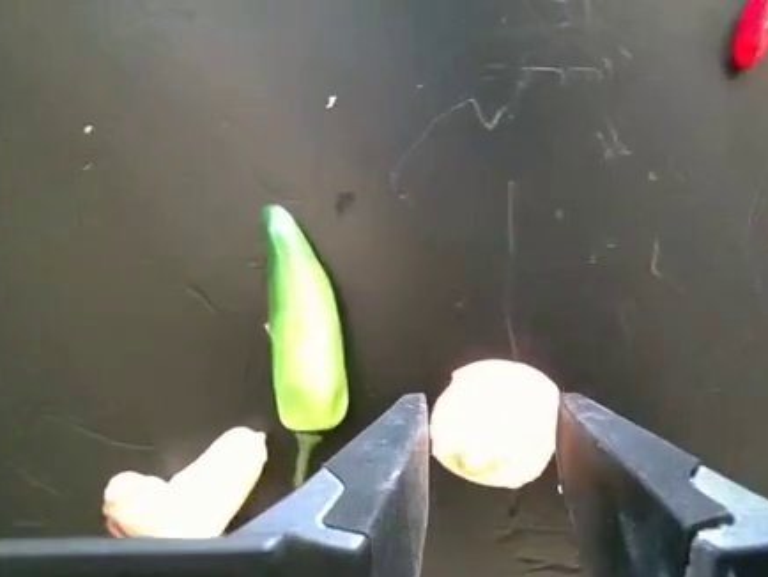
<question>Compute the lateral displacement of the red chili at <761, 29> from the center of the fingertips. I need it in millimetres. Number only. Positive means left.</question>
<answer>-65</answer>
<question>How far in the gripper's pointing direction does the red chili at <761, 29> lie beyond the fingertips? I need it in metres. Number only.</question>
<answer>0.059</answer>
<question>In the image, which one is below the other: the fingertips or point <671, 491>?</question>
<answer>point <671, 491></answer>
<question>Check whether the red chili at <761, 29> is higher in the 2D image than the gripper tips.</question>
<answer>yes</answer>
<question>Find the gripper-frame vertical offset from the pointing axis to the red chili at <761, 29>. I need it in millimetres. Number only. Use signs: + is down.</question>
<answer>-73</answer>
